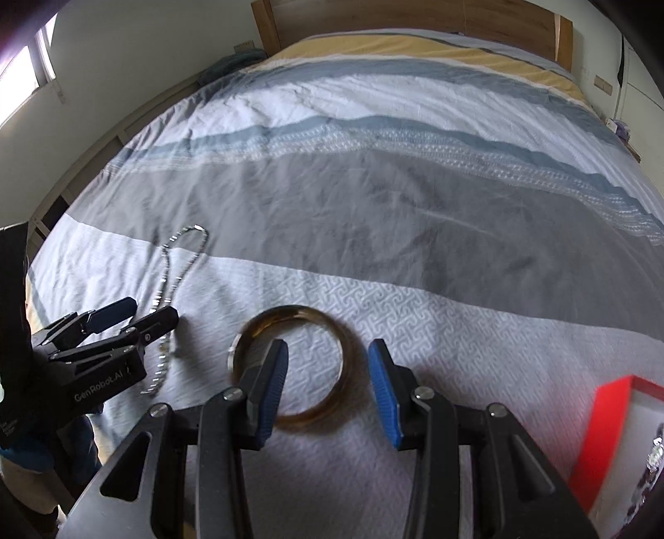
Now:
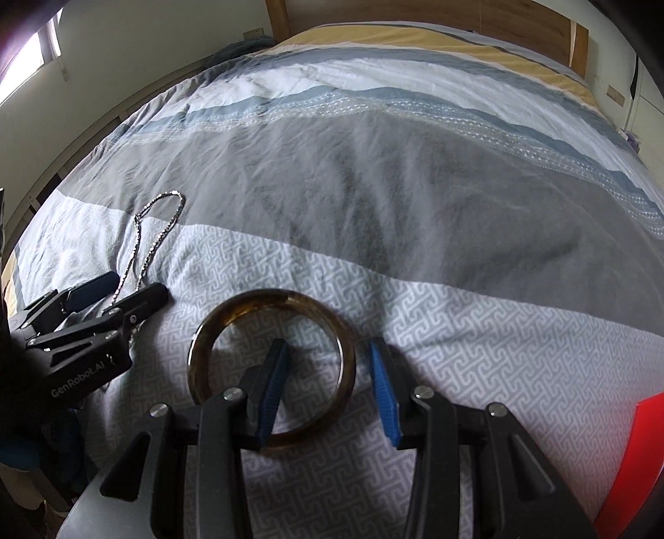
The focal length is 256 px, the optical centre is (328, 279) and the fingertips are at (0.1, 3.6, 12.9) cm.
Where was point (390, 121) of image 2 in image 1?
[379, 159]
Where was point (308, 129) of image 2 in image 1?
[310, 168]
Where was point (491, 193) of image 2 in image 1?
[462, 219]
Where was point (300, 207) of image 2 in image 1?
[309, 240]
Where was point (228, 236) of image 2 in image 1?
[253, 267]
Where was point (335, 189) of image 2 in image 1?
[336, 225]
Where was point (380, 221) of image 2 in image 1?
[372, 246]
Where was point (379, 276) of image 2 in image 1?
[371, 284]
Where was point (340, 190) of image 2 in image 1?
[340, 226]
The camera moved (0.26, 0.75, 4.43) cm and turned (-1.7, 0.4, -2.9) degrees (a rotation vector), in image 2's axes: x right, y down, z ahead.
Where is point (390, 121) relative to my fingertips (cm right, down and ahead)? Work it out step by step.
In image 1: (379, 159)
Lens distortion: too large to triangulate
Depth: about 18.4 cm
Right of the camera: about 5.3 cm
Down from the camera: about -13.5 cm
Offset = (right, down, depth) - fingertips = (5.3, -13.5, 18.4) - (0.1, 3.6, 12.9) = (5.2, -17.1, 5.5) cm
Between the fingers? no
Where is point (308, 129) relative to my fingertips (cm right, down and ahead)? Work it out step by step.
In image 1: (310, 168)
Lens distortion: too large to triangulate
Depth: about 19.7 cm
Right of the camera: about -1.8 cm
Down from the camera: about -13.3 cm
Offset = (right, down, depth) - fingertips = (-1.8, -13.3, 19.7) - (0.1, 3.6, 12.9) = (-1.9, -16.9, 6.8) cm
Between the fingers? no
